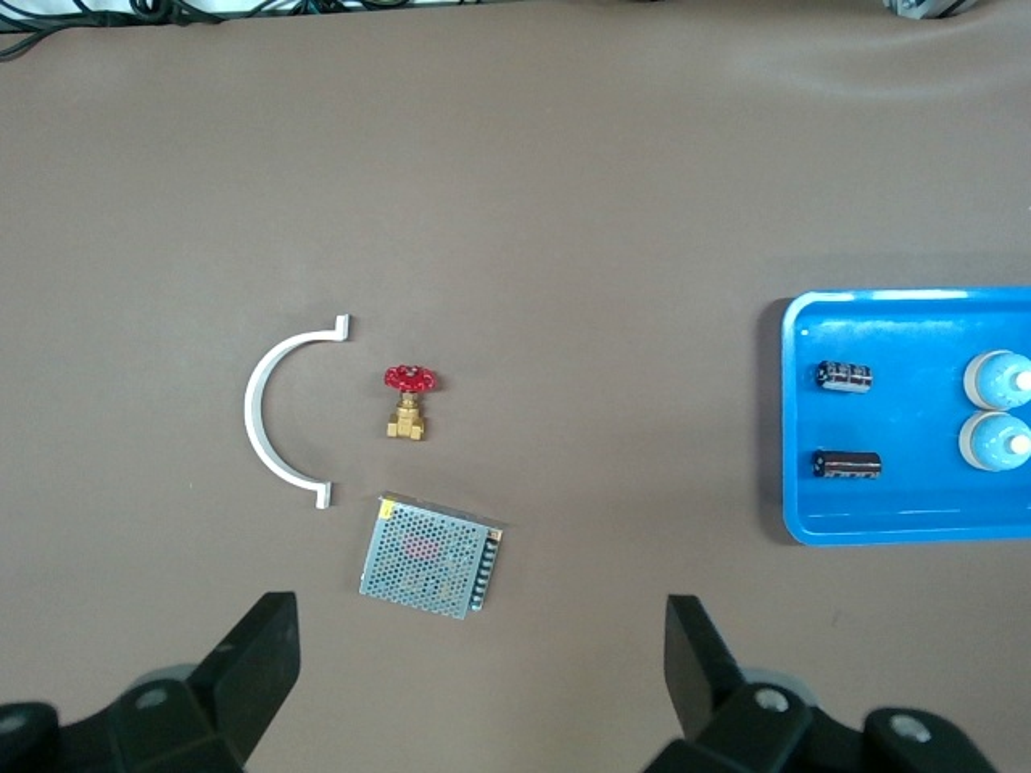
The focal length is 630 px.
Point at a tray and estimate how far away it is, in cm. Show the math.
Location: (919, 337)
Endpoints: (906, 290), (906, 541)
Size in the image = 541 − 290 = 251 px
Actual size ≈ 26.2 cm
Depth = focal length × actual size ÷ size in the image = 630 × 26.2 ÷ 251 = 65.8 cm
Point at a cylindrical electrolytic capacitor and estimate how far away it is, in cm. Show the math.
Location: (840, 377)
Endpoints: (816, 374), (872, 380)
Size in the image = √((872 − 816)² + (380 − 374)²) = 56 px
Actual size ≈ 5.6 cm
Depth = focal length × actual size ÷ size in the image = 630 × 5.6 ÷ 56 = 63.0 cm
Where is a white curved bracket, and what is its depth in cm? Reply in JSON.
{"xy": [255, 387], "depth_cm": 63.5}
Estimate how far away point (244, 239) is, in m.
0.649
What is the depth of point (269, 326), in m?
0.652
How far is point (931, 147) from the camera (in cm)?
66.8
